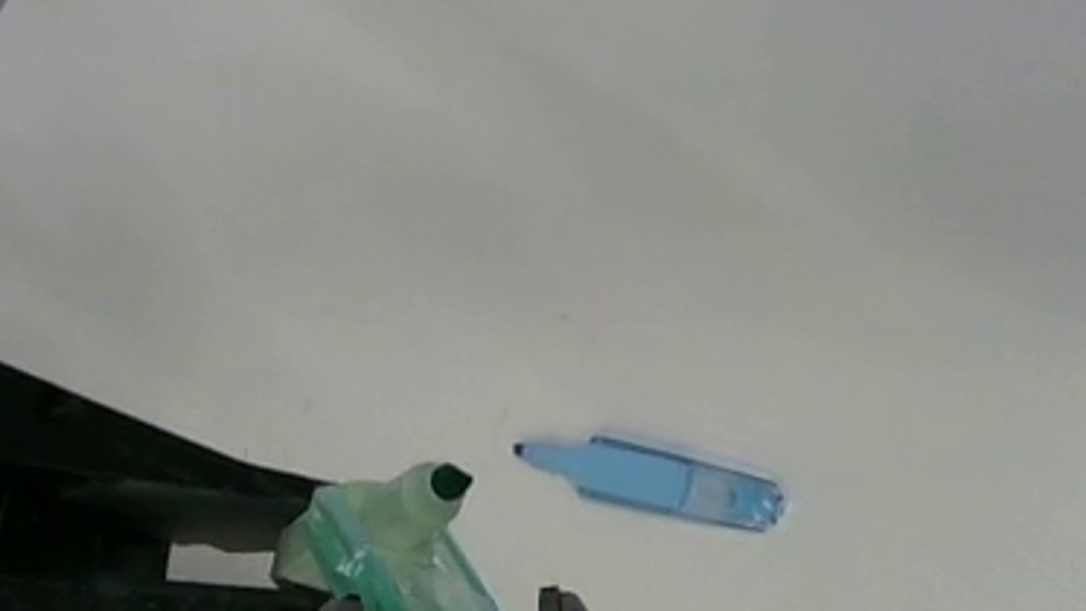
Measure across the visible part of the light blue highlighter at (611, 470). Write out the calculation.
True span ≈ 11.5 cm
Opposite edges: (517, 448), (780, 510)
Span in the image = √((780 − 517)² + (510 − 448)²) = 270 px
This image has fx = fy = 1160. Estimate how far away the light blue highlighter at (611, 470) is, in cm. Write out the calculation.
Distance from the camera = focal length × true span / span in the image = 1160 × 11.5 / 270 = 49.4 cm
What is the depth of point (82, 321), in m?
0.62
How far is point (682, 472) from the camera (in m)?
0.46
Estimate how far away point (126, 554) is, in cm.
25.9
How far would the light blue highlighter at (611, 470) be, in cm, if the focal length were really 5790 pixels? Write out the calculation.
Distance from the camera = focal length × true span / span in the image = 5790 × 11.5 / 270 = 246.6 cm
